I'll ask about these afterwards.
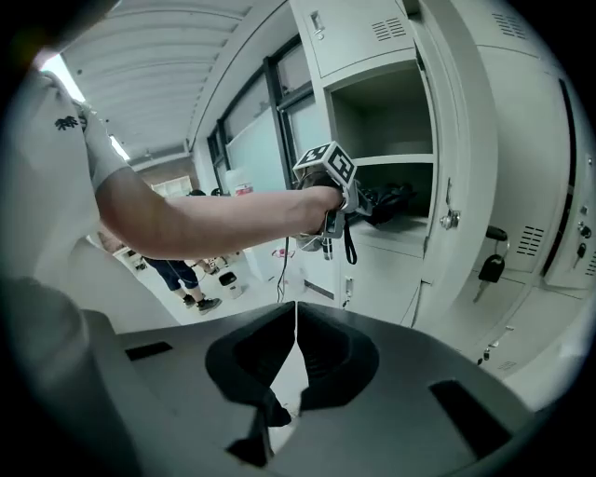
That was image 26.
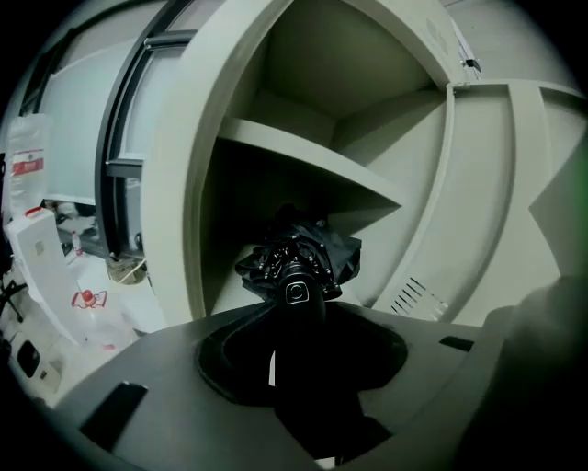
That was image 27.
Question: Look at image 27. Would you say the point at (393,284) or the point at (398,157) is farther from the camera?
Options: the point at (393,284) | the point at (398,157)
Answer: the point at (398,157)

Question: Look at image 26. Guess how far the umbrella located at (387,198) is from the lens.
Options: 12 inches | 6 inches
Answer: 12 inches

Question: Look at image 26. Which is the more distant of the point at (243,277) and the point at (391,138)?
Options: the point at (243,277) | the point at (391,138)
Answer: the point at (243,277)

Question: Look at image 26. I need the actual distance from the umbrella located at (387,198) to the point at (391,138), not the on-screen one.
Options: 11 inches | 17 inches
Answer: 17 inches

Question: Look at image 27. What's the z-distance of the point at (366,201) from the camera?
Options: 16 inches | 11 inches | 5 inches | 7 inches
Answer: 11 inches

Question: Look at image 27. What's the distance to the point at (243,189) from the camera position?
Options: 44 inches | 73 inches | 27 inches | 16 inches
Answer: 16 inches

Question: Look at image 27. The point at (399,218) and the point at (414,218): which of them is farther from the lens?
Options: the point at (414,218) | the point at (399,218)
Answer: the point at (399,218)

